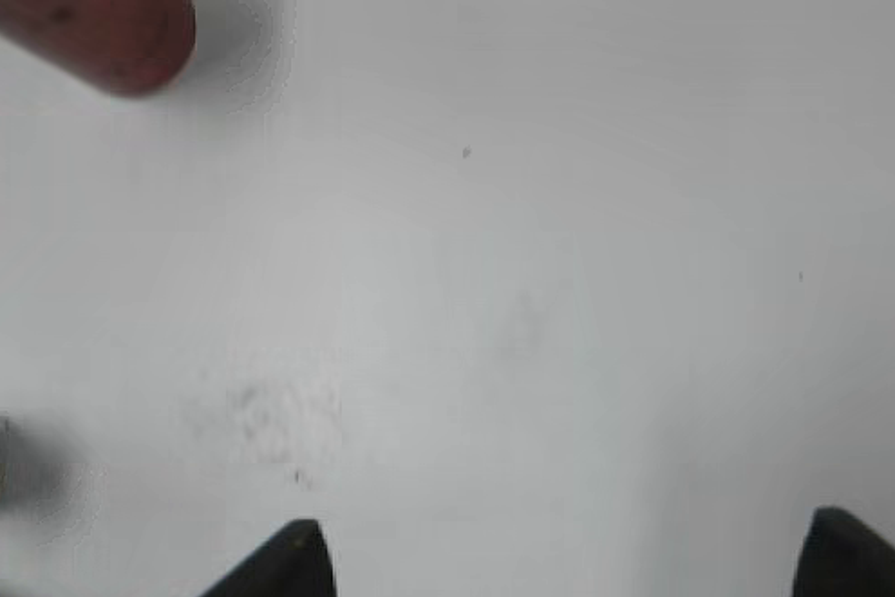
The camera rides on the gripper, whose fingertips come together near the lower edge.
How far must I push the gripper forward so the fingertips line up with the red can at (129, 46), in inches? 10.6
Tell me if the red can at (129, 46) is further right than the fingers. No
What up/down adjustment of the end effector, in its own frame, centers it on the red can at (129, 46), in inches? up: 2.2
